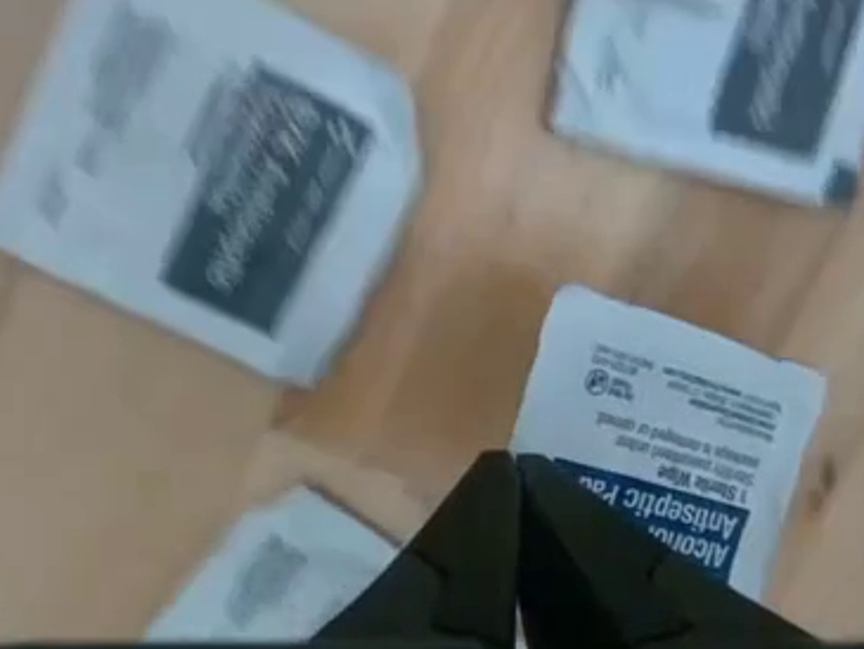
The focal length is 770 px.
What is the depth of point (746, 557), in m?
0.143
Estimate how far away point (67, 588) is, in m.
0.129
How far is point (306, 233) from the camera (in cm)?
12.1
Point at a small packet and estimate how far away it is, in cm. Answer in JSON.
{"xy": [207, 183], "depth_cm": 11.7}
